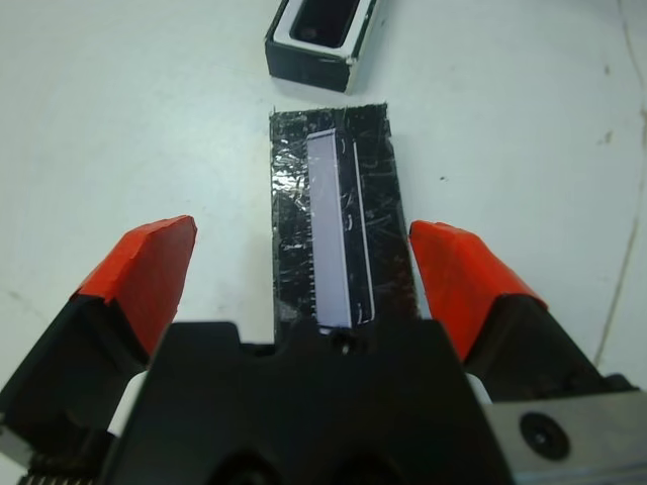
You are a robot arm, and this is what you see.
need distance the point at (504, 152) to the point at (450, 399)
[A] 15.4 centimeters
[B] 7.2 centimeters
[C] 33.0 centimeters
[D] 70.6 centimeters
A
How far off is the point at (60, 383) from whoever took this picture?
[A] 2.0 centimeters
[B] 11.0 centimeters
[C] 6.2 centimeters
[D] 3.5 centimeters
C
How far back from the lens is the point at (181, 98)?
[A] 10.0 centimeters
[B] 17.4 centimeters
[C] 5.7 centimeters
B
